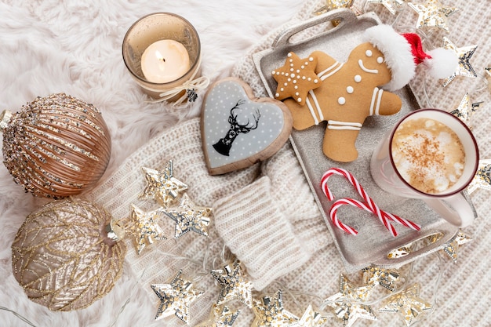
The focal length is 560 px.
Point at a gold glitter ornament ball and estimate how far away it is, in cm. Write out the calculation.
Position in the image: (67, 255)
Edge pixels: (45, 306), (90, 202)
Apparent span = sqrt((90 - 45)^2 + (306 - 202)^2) = 113 px
Actual span: about 7.9 cm
Depth = focal length * actual span / apparent span = 560 * 7.9 / 113 = 39.2 cm
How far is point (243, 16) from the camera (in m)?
0.467
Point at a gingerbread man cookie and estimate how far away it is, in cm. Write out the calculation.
Position in the image: (360, 86)
Edge pixels: (296, 128), (420, 41)
Apparent span = sqrt((420 - 296)^2 + (128 - 41)^2) = 151 px
Actual span: about 11.2 cm
Depth = focal length * actual span / apparent span = 560 * 11.2 / 151 = 41.5 cm
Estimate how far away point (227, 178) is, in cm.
43.4
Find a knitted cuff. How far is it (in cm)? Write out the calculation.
Position in the image: (260, 233)
Edge pixels: (234, 194), (285, 274)
Apparent span = sqrt((285 - 234)^2 + (274 - 194)^2) = 95 px
Actual span: about 7.1 cm
Depth = focal length * actual span / apparent span = 560 * 7.1 / 95 = 41.9 cm
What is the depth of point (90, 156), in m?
0.402
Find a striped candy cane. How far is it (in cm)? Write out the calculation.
Position in the image: (360, 205)
Edge pixels: (321, 182), (418, 230)
Apparent span = sqrt((418 - 321)^2 + (230 - 182)^2) = 108 px
Actual span: about 8.0 cm
Depth = focal length * actual span / apparent span = 560 * 8.0 / 108 = 41.5 cm
